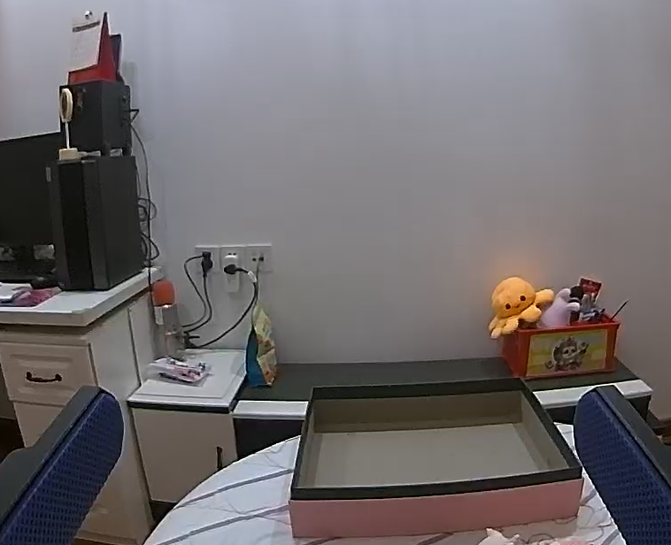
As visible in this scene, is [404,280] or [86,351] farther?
[404,280]

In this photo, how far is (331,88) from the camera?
5.080 feet

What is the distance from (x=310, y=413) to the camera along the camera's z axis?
63.4 cm

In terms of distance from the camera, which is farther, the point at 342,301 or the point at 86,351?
the point at 342,301

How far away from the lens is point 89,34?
4.335 ft

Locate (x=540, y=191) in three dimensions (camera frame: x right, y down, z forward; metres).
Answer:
(0.627, -0.242, 1.572)

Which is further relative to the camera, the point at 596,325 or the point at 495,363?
the point at 495,363

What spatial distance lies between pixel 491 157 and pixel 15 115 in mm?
1608

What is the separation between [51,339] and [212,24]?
3.407ft

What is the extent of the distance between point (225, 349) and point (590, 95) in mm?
1404

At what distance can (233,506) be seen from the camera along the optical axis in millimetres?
508

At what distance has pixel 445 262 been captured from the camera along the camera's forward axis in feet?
5.342

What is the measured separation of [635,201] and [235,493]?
5.082 ft

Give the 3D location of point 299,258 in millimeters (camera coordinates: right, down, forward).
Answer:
(-109, -41, 1650)

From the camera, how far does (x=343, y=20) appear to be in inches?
59.41

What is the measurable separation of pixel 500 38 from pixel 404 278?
0.794 m

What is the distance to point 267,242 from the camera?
1.646m

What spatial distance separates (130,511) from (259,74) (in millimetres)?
1314

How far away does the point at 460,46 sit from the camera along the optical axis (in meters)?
1.504

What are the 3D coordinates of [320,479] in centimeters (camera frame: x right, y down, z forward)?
(-1.7, 22.2, 55.3)

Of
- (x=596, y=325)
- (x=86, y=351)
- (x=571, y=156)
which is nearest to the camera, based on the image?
(x=86, y=351)

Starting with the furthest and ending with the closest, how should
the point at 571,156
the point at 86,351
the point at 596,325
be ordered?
1. the point at 571,156
2. the point at 596,325
3. the point at 86,351

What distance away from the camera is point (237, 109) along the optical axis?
157.5 centimetres
